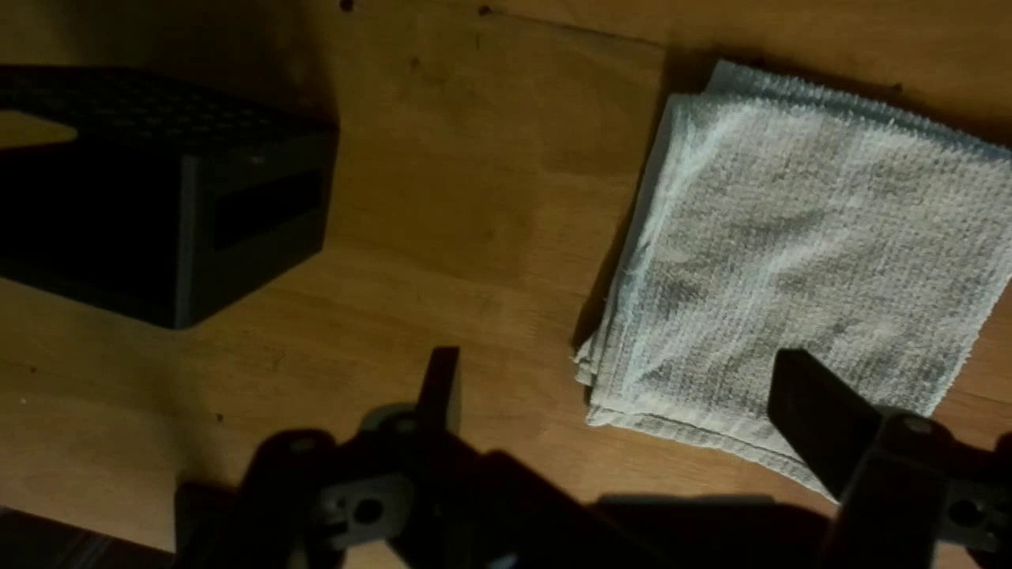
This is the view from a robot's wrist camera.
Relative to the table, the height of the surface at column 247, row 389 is 0 mm.
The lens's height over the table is 335 mm.
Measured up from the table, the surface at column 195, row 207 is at 136 mm.
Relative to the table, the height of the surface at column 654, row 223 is 18 mm.
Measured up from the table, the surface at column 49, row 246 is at 130 mm.
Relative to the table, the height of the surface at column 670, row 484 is 0 mm.
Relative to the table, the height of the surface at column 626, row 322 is 22 mm.
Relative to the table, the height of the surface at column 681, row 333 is 15 mm.
